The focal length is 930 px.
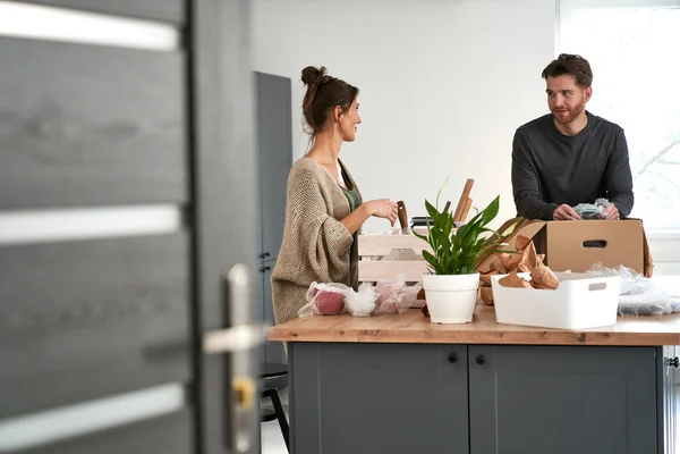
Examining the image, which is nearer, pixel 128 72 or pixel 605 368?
pixel 128 72

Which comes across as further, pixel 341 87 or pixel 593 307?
pixel 341 87

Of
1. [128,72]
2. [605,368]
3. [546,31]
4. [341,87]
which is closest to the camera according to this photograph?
[128,72]

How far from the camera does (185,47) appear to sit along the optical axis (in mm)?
1393

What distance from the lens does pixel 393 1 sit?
261 inches

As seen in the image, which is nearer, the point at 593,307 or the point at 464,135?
the point at 593,307

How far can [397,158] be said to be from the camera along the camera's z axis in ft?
21.9

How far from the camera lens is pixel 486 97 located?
6.50 meters

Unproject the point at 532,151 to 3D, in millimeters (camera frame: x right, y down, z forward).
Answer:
(879, -345, 4246)

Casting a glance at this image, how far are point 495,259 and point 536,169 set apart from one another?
1.37 m

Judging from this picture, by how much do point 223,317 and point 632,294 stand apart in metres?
1.85

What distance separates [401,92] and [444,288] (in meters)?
4.09

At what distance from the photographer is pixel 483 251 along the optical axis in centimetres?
296

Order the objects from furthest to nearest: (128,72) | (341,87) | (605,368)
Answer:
(341,87) → (605,368) → (128,72)

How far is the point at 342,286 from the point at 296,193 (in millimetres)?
462

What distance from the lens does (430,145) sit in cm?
661

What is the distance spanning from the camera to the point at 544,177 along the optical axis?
4258 millimetres

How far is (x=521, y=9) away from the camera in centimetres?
644

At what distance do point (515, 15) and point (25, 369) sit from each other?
18.9 ft

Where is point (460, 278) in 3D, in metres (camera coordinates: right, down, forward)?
(0.35, 0.15, 2.70)

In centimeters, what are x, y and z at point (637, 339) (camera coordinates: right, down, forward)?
(80, 30, 249)

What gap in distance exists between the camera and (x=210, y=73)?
1419mm

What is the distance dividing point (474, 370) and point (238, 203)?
4.39ft
